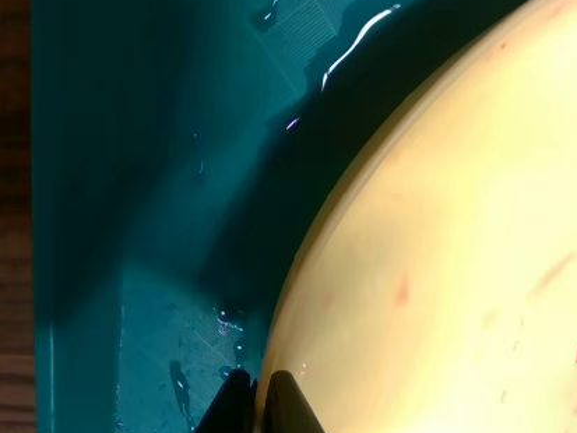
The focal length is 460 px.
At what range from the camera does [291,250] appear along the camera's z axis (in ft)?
0.33

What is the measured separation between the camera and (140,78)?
3.32 inches

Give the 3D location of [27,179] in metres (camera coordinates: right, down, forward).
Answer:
(-0.053, -0.008, 0.089)

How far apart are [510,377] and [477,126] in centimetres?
6.9

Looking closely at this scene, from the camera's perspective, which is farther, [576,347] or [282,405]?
[576,347]

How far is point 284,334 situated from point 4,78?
76 millimetres

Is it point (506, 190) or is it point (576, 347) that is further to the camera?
point (576, 347)

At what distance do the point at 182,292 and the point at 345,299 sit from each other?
1.45 inches

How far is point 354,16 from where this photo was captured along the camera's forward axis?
86 millimetres

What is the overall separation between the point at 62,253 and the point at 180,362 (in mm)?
38

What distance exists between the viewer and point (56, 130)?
8.5 centimetres

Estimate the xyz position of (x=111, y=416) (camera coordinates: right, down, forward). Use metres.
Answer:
(-0.045, 0.051, 0.111)

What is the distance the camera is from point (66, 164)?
0.288ft

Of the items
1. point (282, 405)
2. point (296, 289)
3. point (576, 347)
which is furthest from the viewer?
point (576, 347)

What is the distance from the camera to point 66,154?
0.286ft

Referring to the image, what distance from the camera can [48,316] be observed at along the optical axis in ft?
0.33

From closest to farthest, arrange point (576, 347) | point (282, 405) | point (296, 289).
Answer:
1. point (282, 405)
2. point (296, 289)
3. point (576, 347)

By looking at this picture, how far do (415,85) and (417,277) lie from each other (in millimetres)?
41

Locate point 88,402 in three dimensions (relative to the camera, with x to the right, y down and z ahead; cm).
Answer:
(-5.0, 4.7, 10.9)

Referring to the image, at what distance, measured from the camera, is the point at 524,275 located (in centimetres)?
11.0

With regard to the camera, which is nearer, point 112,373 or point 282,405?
point 282,405

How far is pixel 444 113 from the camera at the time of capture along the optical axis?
9.2 centimetres
